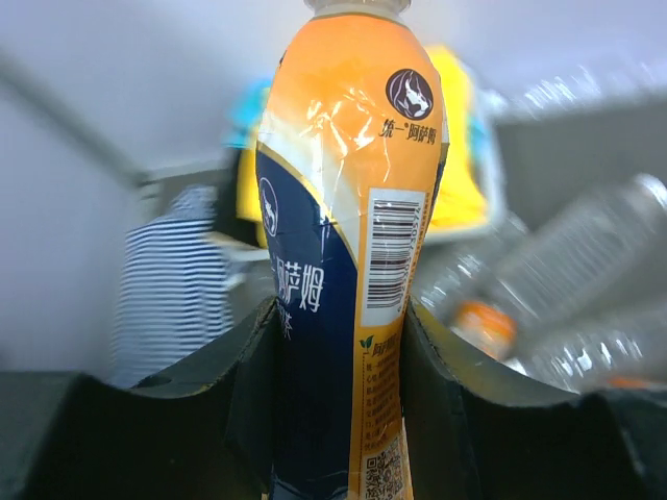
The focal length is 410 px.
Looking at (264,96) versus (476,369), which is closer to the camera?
(476,369)

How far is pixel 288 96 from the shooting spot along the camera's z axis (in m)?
0.097

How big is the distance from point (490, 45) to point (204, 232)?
0.493 metres

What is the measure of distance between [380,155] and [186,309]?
0.572 metres

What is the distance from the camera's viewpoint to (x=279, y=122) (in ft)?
0.323

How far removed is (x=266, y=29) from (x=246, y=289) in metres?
0.354

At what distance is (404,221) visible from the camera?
99mm

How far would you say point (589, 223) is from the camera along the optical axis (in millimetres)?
463

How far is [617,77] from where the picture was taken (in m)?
0.575

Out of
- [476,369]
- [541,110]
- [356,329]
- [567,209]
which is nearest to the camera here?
[476,369]

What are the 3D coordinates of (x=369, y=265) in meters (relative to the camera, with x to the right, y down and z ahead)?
(0.007, 0.003, 0.098)

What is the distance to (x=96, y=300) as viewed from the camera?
0.647 metres

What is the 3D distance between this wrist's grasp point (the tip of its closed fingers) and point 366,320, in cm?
4.8

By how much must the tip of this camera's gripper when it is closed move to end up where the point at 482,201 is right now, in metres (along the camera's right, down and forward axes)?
(0.162, -0.075, 0.315)

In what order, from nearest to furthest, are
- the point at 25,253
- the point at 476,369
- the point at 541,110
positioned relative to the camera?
1. the point at 476,369
2. the point at 25,253
3. the point at 541,110

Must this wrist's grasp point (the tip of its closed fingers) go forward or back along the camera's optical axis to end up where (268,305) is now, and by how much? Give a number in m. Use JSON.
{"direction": "back", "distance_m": 0.024}

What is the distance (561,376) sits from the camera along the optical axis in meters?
0.426

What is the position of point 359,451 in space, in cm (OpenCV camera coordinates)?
(0.5, 5.3, 10.6)

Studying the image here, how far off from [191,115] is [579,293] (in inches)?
23.50

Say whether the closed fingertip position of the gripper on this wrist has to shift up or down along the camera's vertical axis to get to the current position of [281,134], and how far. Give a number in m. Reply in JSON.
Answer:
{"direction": "up", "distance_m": 0.047}

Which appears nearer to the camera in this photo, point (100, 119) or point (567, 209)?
point (567, 209)

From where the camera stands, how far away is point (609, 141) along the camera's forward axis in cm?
55.9

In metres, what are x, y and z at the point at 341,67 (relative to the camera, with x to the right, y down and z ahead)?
(0.001, -0.042, 0.093)

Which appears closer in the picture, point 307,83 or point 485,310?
point 307,83

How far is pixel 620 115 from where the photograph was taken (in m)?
0.570

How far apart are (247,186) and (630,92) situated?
1.815 ft

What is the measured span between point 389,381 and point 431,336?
0.030 m
